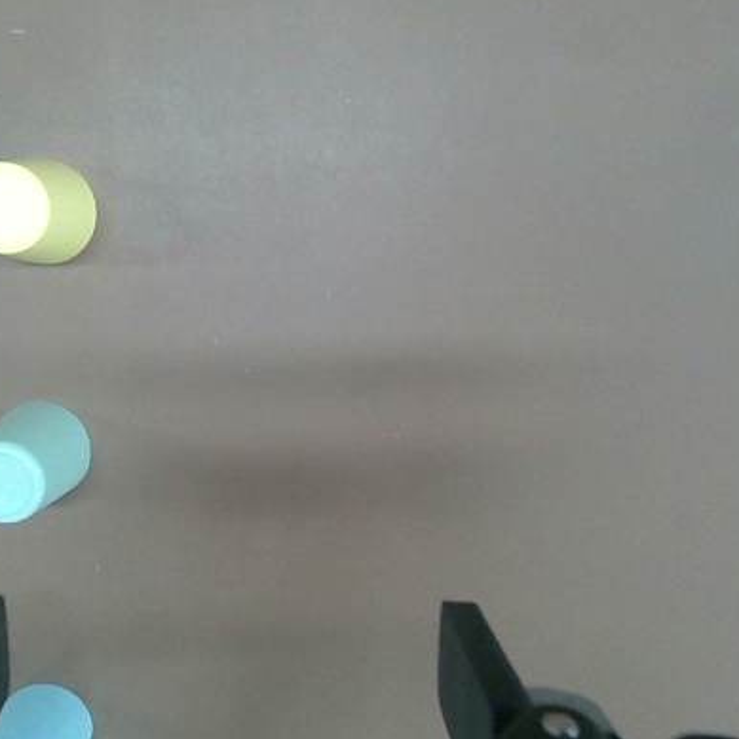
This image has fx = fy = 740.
**Question:** For alignment with the blue cup near (33,456), what lateral step should the arm take, in metres?
**Answer:** 0.148 to the left

**Question:** Forward gap along the approach axis between gripper tips and the blue cup near (33,456), in metres? Number only.
**Answer:** 0.317

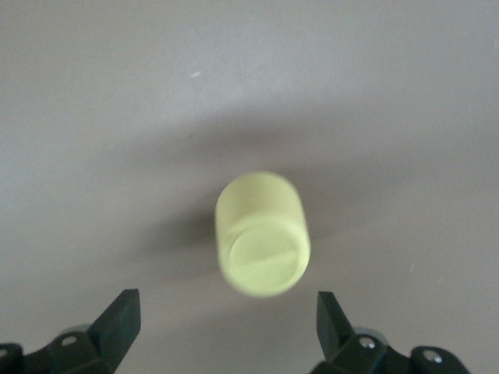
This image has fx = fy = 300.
**Question:** For alignment with the yellow cup near (262,233), what lateral step should the arm take, in metres?
**Answer:** 0.017 to the right

**Question:** Forward gap along the approach axis between gripper tips and the yellow cup near (262,233), in metres? Number only.
**Answer:** 0.019

